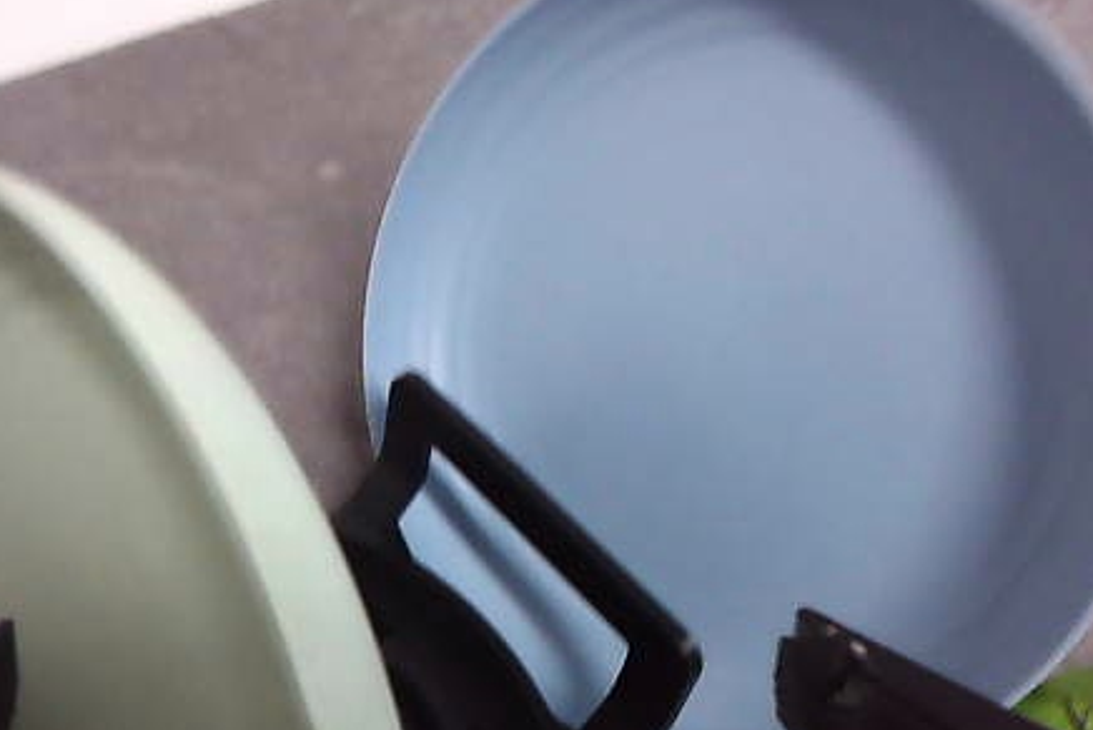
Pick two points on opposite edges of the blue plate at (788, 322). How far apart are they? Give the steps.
Actual span ~ 19.3 cm
Opposite edges: (514, 14), (1067, 652)
Apparent span = sqrt((1067 - 514)**2 + (652 - 14)**2) = 844 px
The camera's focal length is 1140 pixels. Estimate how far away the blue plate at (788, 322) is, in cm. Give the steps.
Depth = focal length * actual span / apparent span = 1140 * 19.3 / 844 = 26.1 cm
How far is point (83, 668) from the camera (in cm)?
19.2
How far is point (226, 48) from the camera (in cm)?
55.7
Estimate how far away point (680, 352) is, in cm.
28.9
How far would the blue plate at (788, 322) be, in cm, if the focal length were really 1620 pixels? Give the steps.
Depth = focal length * actual span / apparent span = 1620 * 19.3 / 844 = 37.0 cm
